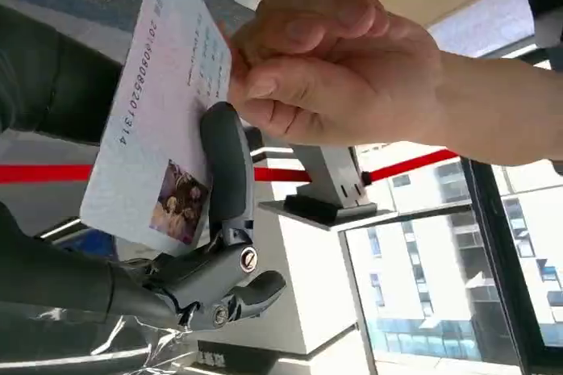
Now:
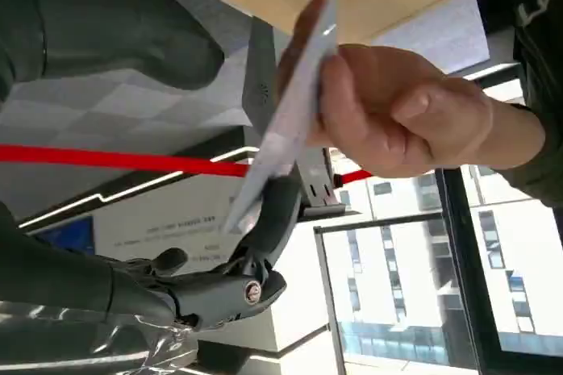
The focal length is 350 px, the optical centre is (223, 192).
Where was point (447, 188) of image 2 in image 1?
[475, 179]
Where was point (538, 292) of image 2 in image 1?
out of view
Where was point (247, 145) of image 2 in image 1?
[265, 146]
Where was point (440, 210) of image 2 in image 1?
[469, 201]
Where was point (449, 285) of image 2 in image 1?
[480, 276]
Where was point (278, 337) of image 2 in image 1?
[306, 339]
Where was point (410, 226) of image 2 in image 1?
[434, 218]
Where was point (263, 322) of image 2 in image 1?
[289, 325]
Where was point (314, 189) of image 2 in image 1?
[345, 190]
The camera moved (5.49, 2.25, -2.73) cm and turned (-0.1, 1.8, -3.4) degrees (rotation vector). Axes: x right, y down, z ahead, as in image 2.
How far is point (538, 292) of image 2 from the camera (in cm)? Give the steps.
Match in image 1: out of view, so can't triangulate
Depth ≈ 251.6 cm
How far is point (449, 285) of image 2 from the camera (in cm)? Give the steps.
Match in image 1: (480, 276)
Lens distortion: small
With the camera's turn undone = (480, 276) rotated by (0.1, -1.8, 3.4) degrees = (458, 288)
Shift in x = 458 − 449 = 9 px, too small to triangulate
Depth ≈ 293.6 cm
